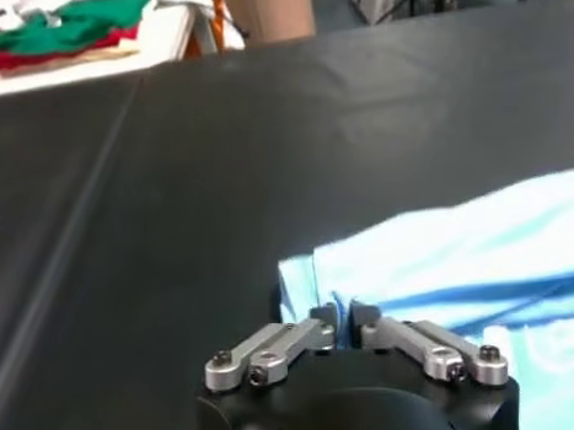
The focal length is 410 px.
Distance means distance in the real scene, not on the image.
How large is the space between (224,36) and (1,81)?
0.604m

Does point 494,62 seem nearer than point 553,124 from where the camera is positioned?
No

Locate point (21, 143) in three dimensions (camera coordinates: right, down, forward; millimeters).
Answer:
(-300, -82, 488)

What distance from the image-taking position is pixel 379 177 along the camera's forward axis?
1.094 feet

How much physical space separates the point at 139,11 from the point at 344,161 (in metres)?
0.535

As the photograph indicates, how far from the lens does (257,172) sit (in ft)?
1.206

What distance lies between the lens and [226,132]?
424 mm

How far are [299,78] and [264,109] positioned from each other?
2.73 inches

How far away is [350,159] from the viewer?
357 millimetres

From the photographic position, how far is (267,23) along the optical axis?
174.2 centimetres

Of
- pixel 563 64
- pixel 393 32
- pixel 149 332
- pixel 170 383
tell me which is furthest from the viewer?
pixel 393 32

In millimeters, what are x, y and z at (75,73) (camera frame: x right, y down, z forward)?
(-299, -202, 604)

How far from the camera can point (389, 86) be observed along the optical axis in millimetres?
427

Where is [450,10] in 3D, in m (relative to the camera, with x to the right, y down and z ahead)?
(1.017, -1.274, 2.413)

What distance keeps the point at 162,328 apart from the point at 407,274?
0.163m

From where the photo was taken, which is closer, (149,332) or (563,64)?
(149,332)

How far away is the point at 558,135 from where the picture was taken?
32.5 centimetres

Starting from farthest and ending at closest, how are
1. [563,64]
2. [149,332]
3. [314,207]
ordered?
[563,64], [314,207], [149,332]

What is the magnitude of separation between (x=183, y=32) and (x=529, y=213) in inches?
26.31

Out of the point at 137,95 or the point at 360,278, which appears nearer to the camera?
the point at 360,278

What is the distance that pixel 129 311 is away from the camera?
28.8cm

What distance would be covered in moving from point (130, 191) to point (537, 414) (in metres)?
0.356

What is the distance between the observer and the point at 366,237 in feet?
0.885
